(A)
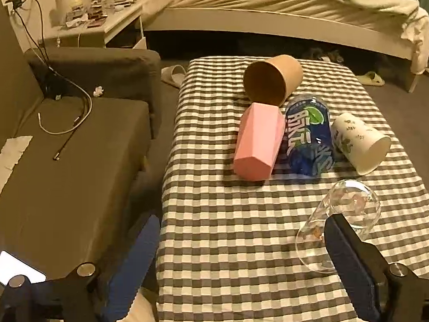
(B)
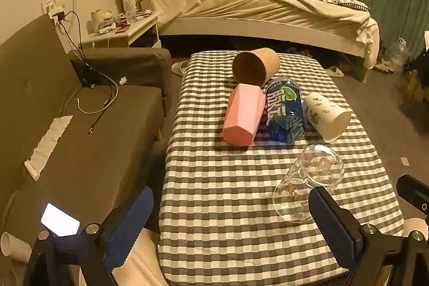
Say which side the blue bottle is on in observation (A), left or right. right
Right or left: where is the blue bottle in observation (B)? right
